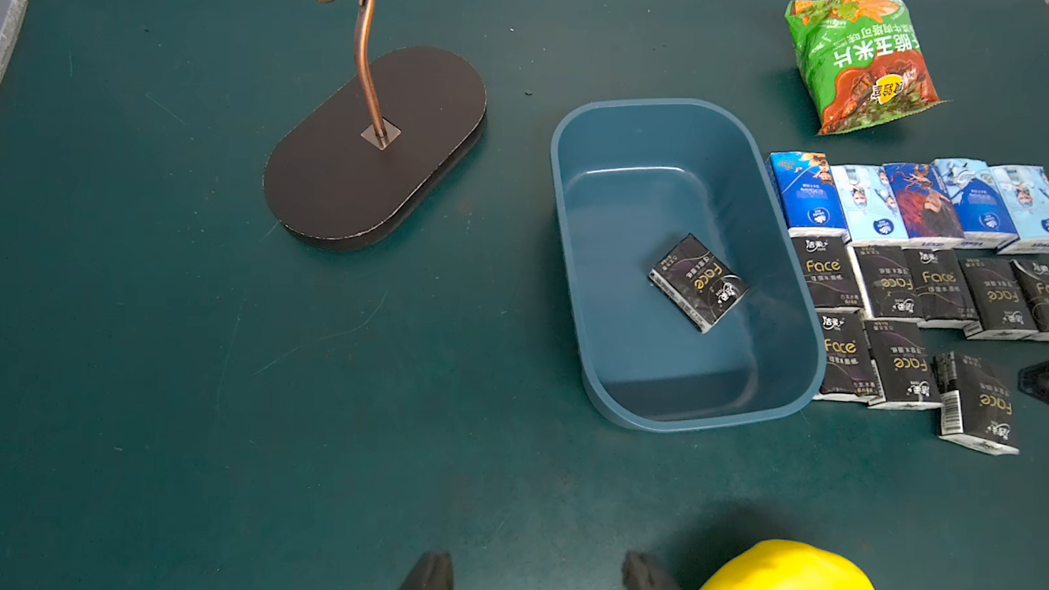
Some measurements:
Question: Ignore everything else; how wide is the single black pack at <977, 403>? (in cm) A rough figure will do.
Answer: Best guess: 5cm.

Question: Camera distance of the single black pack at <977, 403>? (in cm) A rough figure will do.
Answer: Roughly 33cm.

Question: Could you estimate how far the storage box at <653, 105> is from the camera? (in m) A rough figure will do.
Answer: It's 0.35m away.

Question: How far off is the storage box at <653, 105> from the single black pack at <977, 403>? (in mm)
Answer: About 320mm.

